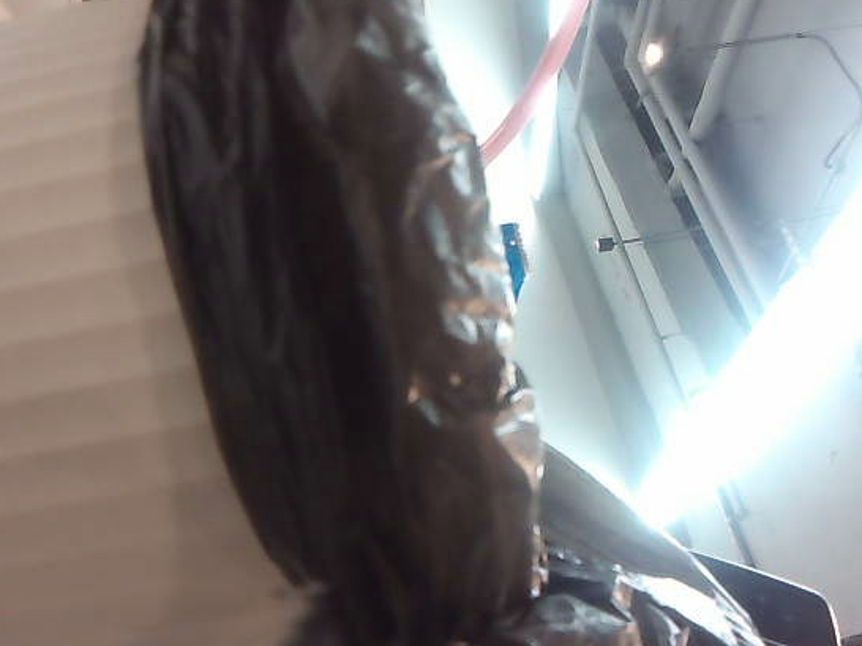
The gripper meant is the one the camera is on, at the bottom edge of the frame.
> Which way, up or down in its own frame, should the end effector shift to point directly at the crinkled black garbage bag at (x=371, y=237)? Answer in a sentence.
For pointing at the crinkled black garbage bag at (x=371, y=237), the required vertical shift in the gripper frame is up.
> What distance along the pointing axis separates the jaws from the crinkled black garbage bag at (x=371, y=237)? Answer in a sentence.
The forward distance from the fingertips along the gripper's axis to the crinkled black garbage bag at (x=371, y=237) is 39mm.
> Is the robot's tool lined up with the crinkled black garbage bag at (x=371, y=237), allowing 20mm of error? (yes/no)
No
